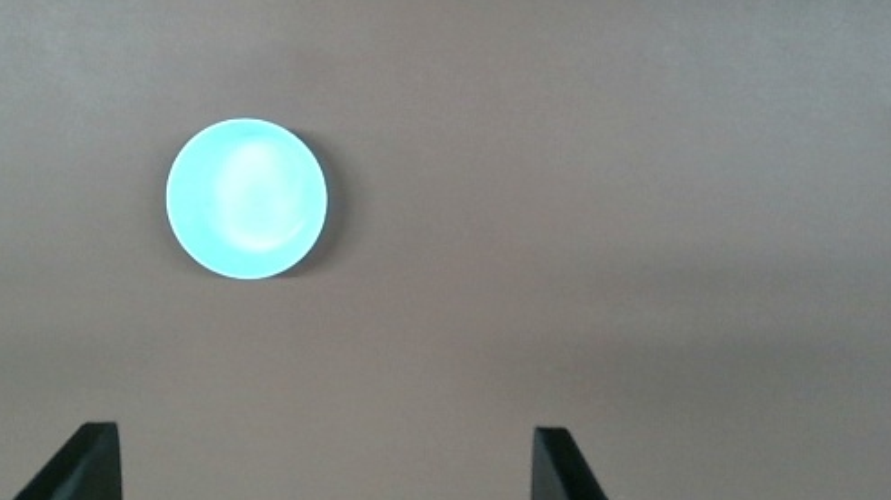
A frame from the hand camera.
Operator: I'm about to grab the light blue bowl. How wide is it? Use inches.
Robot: The light blue bowl has a width of 4.8 inches.
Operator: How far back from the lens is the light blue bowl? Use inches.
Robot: In this image, the depth of the light blue bowl is roughly 21.7 inches.
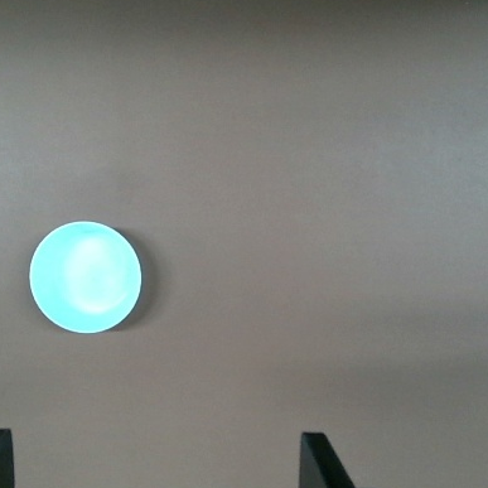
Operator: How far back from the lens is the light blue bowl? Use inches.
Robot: In this image, the depth of the light blue bowl is roughly 21.7 inches.
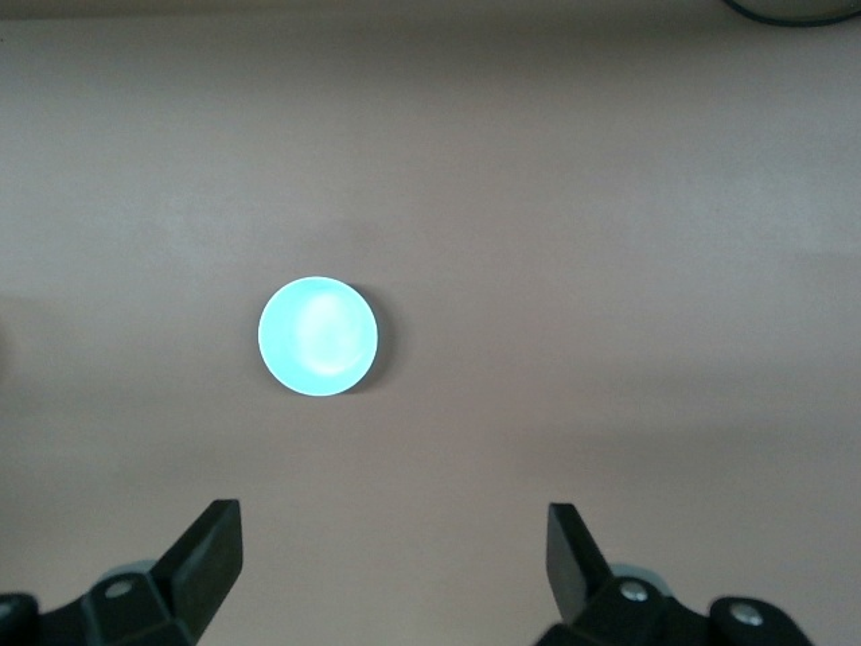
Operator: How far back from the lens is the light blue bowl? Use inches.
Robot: In this image, the depth of the light blue bowl is roughly 21.7 inches.
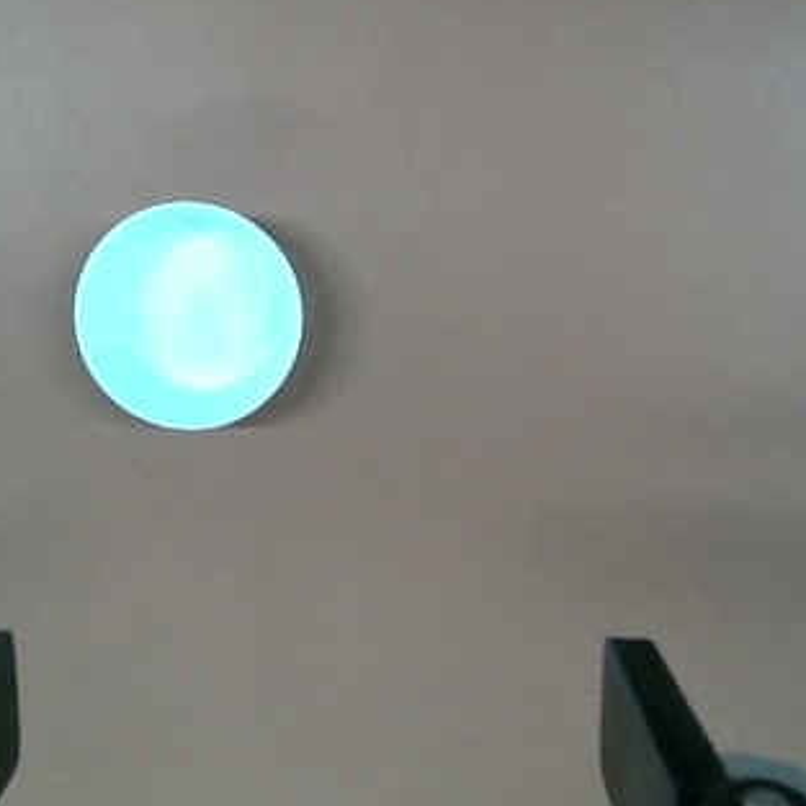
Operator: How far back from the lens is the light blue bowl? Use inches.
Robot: In this image, the depth of the light blue bowl is roughly 21.7 inches.
